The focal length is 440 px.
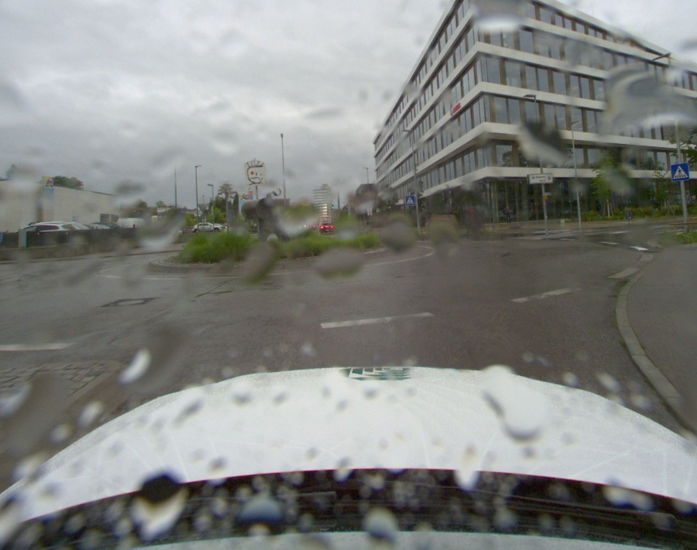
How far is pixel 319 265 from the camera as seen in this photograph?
537 inches

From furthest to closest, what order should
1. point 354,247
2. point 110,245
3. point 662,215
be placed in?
point 662,215 > point 110,245 > point 354,247

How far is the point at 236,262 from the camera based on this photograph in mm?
14740

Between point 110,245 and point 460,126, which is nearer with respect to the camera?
point 110,245

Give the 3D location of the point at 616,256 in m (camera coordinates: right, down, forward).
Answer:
(7.18, -0.51, 11.64)

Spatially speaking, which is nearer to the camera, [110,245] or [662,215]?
[110,245]

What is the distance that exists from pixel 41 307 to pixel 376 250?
1011 cm

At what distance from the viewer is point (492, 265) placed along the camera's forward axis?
449 inches

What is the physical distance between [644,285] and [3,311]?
11262 mm

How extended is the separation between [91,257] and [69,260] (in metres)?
1.50

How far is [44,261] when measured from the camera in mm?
23101

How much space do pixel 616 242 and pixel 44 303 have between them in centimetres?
1770

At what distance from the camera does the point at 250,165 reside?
18366 mm

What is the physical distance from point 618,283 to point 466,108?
46.5m

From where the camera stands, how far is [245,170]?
60.1 ft

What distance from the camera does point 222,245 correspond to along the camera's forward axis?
49.9 feet

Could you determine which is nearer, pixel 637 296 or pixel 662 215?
pixel 637 296

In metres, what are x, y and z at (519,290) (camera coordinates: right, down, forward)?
(2.93, 0.23, 7.60)

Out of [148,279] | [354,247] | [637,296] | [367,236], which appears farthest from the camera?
[367,236]

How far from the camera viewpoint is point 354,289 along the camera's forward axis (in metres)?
8.73

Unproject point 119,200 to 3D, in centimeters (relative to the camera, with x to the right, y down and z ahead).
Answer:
(-3476, -1136, 6835)

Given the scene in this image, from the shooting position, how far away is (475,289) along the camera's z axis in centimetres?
795

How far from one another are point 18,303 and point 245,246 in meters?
6.94
